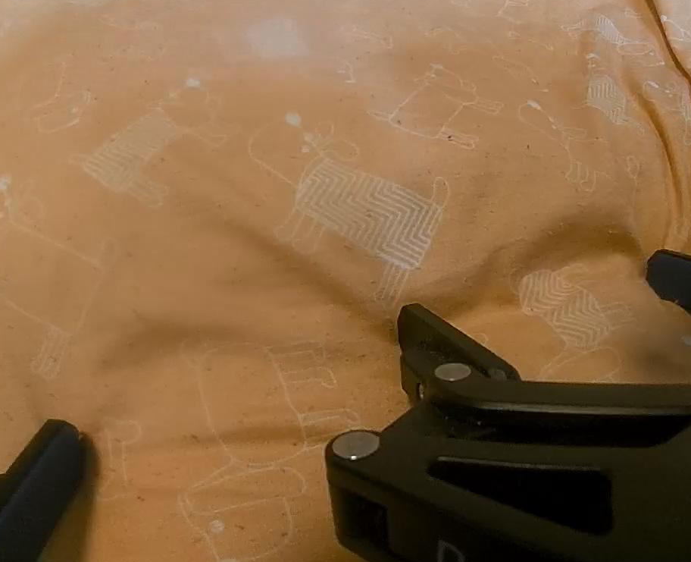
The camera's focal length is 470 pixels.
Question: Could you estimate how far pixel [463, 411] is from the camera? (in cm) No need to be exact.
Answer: 8 cm

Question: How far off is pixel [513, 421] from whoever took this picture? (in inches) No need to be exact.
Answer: 3 in

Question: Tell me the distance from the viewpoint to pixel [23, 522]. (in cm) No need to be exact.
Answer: 7 cm

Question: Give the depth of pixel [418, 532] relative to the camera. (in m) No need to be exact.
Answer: 0.07 m

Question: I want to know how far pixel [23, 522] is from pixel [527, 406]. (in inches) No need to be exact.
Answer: 4 in

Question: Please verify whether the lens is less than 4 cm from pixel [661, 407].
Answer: no

